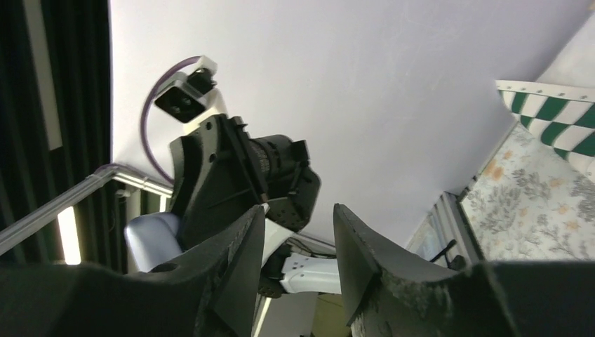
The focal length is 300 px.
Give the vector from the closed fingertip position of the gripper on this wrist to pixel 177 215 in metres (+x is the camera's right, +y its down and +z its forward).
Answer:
(-0.104, 0.019, 0.109)

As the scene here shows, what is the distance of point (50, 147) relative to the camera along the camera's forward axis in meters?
2.000

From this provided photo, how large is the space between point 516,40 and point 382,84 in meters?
0.258

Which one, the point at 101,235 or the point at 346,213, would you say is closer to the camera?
the point at 346,213

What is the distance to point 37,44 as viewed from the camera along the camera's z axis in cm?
166.3

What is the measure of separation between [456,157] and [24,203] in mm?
2483

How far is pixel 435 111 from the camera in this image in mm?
675

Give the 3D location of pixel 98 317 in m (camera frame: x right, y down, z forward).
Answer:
(-0.023, 0.016, 0.034)

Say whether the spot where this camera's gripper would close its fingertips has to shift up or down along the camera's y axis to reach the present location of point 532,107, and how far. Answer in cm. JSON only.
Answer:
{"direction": "up", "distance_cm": 12.4}

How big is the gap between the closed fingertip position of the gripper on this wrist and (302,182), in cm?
26.0

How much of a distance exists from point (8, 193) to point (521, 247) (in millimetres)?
2583

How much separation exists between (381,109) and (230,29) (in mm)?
386

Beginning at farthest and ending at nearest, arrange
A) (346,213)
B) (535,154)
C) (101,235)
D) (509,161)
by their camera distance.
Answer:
(101,235)
(509,161)
(535,154)
(346,213)

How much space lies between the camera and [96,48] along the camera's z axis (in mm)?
2070

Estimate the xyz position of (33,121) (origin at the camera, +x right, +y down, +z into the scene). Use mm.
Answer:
(-1614, -307, 1814)

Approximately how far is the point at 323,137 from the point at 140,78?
1.622 feet

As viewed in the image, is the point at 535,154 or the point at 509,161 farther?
the point at 509,161

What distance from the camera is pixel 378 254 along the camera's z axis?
82mm

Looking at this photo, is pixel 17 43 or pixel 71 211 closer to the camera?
pixel 17 43

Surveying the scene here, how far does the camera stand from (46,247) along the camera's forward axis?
2.277 metres

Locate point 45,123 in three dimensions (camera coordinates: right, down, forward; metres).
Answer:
(-1.614, -0.304, 1.897)

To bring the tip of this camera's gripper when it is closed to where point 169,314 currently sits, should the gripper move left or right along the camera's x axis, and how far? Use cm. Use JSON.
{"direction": "left", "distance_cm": 2.1}

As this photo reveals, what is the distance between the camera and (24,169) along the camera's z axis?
6.010 ft

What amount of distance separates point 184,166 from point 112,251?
357.7cm

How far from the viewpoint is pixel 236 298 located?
0.085m

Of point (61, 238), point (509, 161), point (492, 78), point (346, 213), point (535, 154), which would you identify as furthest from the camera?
point (61, 238)

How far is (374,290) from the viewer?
6.6 cm
